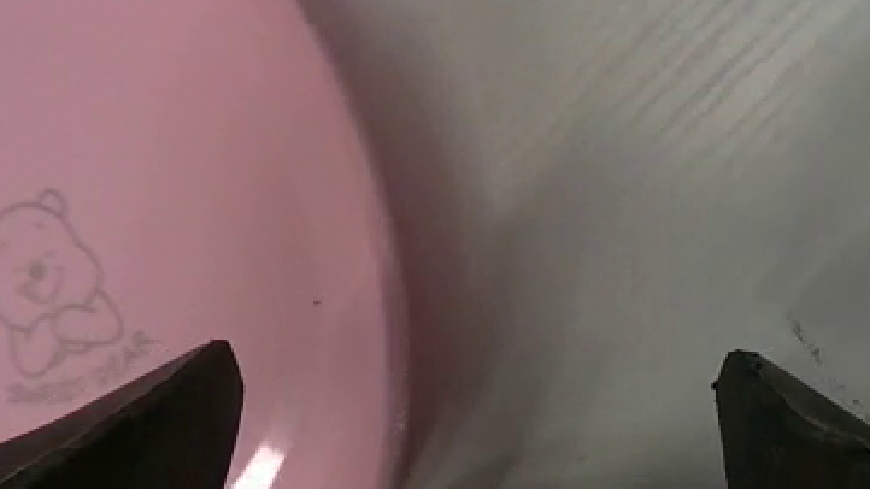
How far is the pink plate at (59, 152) in front of your fingers, counting only the direction they point in inches? Tell me briefly. -> Looks like 2.6 inches.
does the tool need to go right to center on the pink plate -> No.
